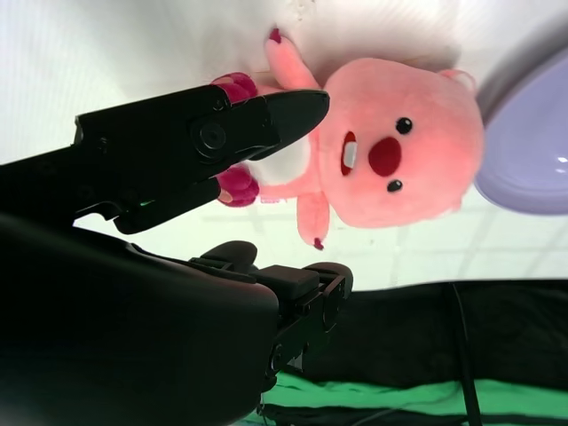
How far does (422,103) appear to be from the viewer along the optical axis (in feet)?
0.657

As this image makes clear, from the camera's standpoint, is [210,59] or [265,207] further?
[265,207]

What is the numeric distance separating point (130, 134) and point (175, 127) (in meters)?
0.010

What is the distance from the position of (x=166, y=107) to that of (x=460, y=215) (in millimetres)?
361

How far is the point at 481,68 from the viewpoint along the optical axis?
24.4 centimetres

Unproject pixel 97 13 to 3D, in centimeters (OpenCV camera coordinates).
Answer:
(-12.7, -13.6, 23.3)

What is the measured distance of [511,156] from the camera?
0.971 ft

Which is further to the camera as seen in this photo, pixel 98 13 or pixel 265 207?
pixel 265 207

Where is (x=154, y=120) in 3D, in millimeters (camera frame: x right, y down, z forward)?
(-28, -20, 75)

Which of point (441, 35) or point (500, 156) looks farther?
point (500, 156)

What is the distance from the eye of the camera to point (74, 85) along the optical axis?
0.278 metres

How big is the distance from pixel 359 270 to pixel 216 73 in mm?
318

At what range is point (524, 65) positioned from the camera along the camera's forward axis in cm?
24.0

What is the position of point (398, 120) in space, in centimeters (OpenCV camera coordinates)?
(6.6, -5.6, 20.5)

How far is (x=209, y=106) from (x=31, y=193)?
0.041 metres

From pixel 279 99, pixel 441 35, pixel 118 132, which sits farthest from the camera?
pixel 441 35

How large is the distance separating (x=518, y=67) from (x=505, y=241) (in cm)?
22.7

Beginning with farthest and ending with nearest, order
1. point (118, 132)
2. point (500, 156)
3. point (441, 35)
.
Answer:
point (500, 156) → point (441, 35) → point (118, 132)

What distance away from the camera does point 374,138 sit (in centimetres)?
21.2

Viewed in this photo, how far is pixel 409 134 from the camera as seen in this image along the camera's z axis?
0.205m

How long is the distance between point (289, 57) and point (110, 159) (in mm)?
186

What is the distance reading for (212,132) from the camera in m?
0.084

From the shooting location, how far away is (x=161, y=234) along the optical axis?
1.445ft
